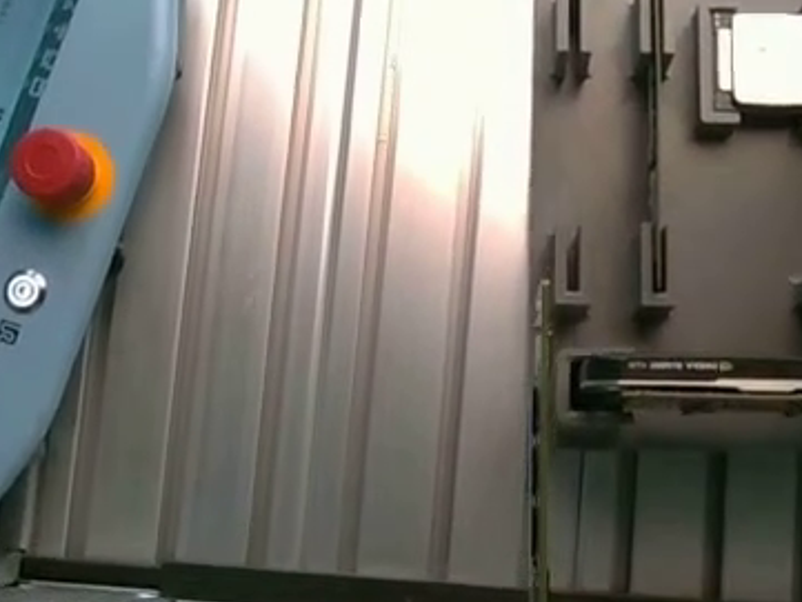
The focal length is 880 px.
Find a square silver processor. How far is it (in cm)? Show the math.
Position in the image: (772, 56)
Edge pixels: (774, 14), (774, 107)
Apparent size = 107 − 14 = 93 px
Actual size ≈ 4.3 cm
Distance from the camera = focal length × actual size ÷ apparent size = 880 × 4.3 ÷ 93 = 40.7 cm
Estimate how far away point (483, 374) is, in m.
0.388
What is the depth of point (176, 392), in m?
0.385
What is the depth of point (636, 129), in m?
0.394
